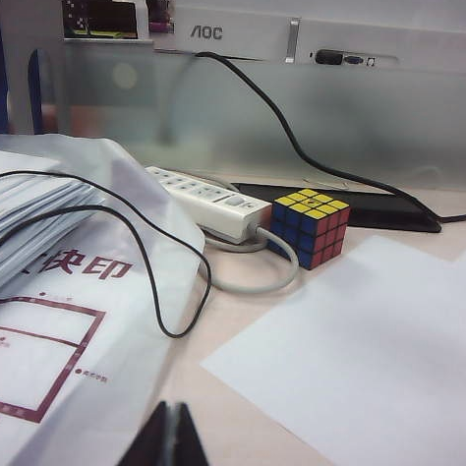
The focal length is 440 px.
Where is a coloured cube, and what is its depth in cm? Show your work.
Location: (309, 219)
Edges: (272, 221), (343, 236)
Size in pixels = sqrt((343 - 272)^2 + (236 - 221)^2) = 73 px
Actual size: about 7.5 cm
Distance = focal length * actual size / size in pixels = 440 * 7.5 / 73 = 45.2 cm
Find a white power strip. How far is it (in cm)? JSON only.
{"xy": [230, 214], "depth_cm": 46.0}
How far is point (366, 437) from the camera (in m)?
0.278
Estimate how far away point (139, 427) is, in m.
0.275
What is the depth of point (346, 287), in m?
0.424
